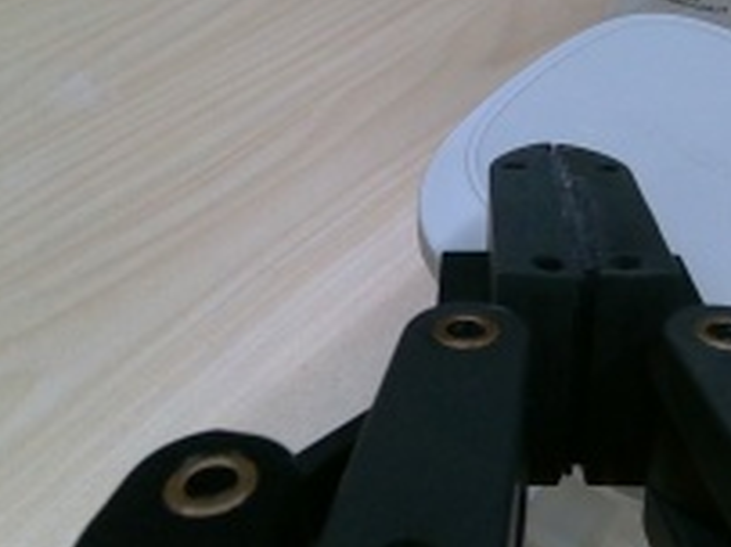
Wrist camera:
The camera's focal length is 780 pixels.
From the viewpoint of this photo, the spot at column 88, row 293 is 259 millimetres away.
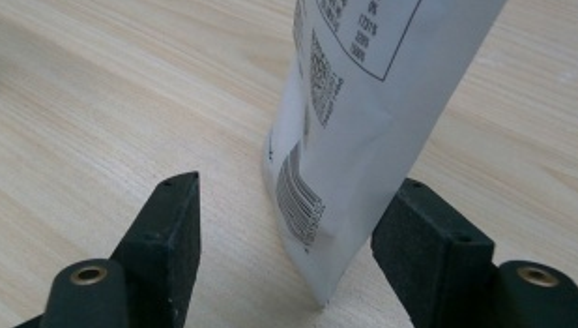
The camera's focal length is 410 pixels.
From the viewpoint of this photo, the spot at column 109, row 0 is 243 millimetres away.
